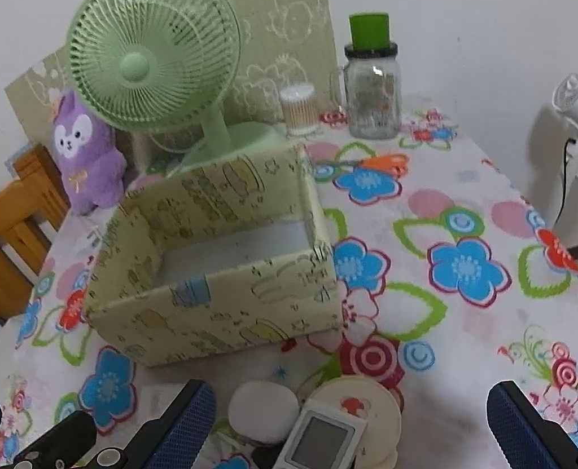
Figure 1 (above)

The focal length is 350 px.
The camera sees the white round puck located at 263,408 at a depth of 23.2 cm.
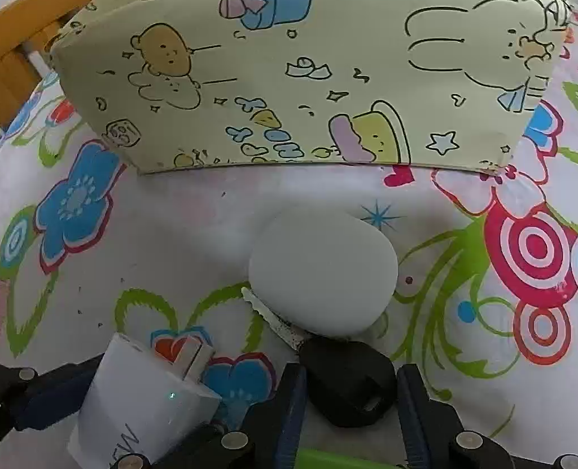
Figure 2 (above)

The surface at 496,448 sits 5.7 cm from the camera.
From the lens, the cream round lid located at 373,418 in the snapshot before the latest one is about 21.4 cm away.
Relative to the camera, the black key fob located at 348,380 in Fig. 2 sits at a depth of 11.0 cm.
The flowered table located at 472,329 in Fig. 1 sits 25.0 cm from the camera.
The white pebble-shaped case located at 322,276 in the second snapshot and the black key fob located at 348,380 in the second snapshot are 3.8 cm apart.
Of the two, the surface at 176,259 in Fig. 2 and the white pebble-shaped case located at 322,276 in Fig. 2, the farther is the surface at 176,259 in Fig. 2.
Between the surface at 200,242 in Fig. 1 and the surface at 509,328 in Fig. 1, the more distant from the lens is the surface at 200,242 in Fig. 1.
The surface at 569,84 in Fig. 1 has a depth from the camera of 44.8 cm.
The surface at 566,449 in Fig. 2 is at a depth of 8.4 cm.
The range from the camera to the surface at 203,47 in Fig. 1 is 31.3 cm.
